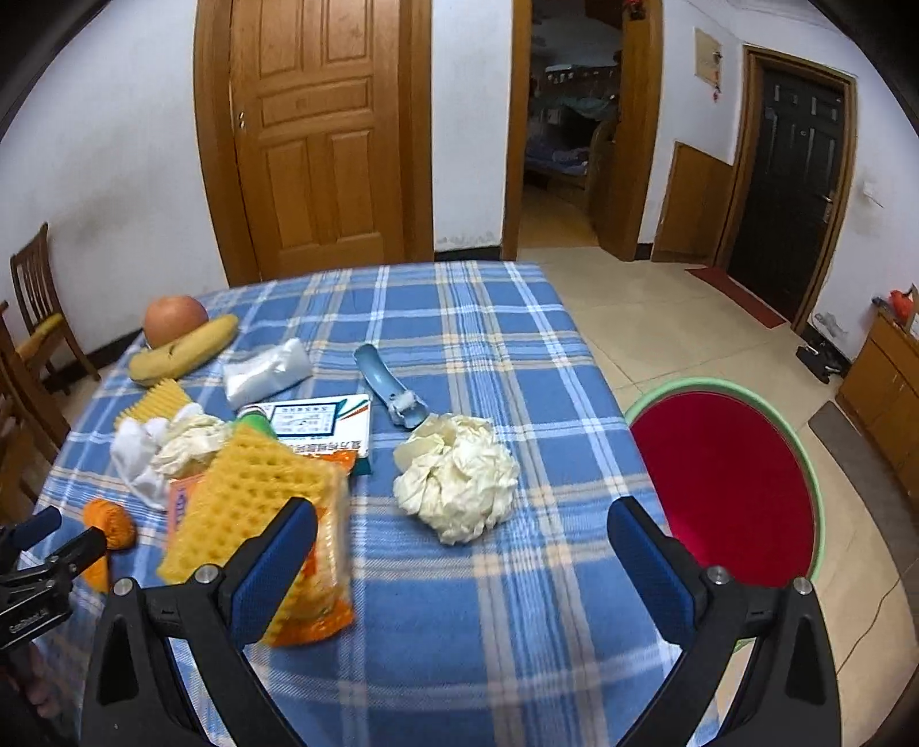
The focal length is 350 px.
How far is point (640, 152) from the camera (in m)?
1.47
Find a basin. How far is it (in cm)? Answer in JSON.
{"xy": [723, 482], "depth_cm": 32.2}
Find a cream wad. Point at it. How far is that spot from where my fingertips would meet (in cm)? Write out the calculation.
Where the fingertips would meet: at (463, 496), depth: about 12.9 cm
Cream wad: at (459, 477), depth: about 15.2 cm
Forward = object depth - fingertip depth = 15.2 - 12.9 = 2.3 cm
Right of the fingertips: about -0.1 cm
Down from the fingertips: about -0.3 cm
Total distance = sqrt(forward^2 + right^2 + down^2) = sqrt(2.3^2 + (-0.1)^2 + (-0.3)^2) = 2.3 cm
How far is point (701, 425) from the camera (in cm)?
30.7
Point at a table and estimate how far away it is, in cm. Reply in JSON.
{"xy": [459, 632], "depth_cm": 13.7}
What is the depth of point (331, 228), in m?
1.52
